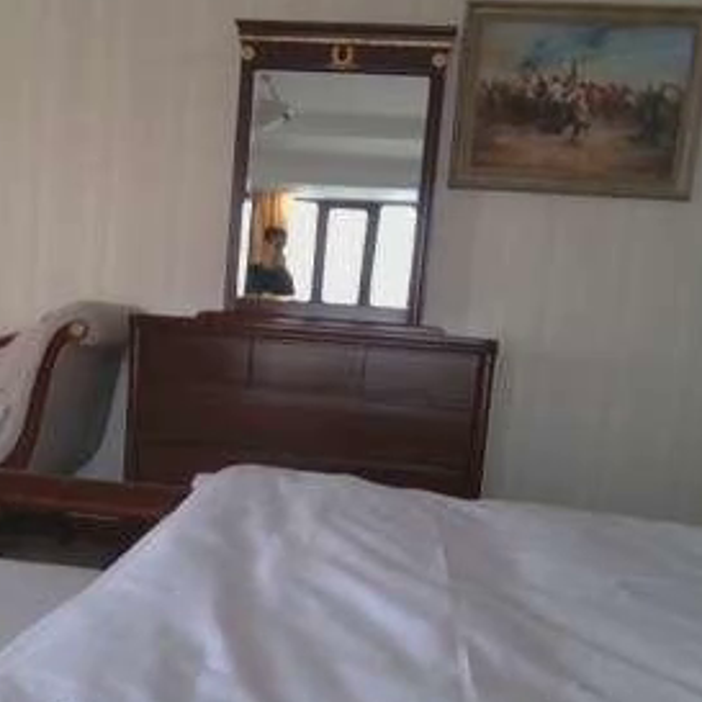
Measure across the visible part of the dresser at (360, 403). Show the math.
Physical size: about 115.3 cm
Opposite edges: (128, 395), (488, 408)
Size in the image = sqrt((488 - 128)^2 + (408 - 395)^2) = 360 px
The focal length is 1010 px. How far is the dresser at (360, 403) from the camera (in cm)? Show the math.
Distance from the camera = focal length * physical size / size in the image = 1010 * 115.3 / 360 = 323.5 cm
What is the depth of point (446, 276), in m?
3.575
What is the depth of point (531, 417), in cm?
360.8
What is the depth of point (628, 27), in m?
3.346
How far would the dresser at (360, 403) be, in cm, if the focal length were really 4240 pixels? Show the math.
Distance from the camera = focal length * physical size / size in the image = 4240 * 115.3 / 360 = 1358.0 cm
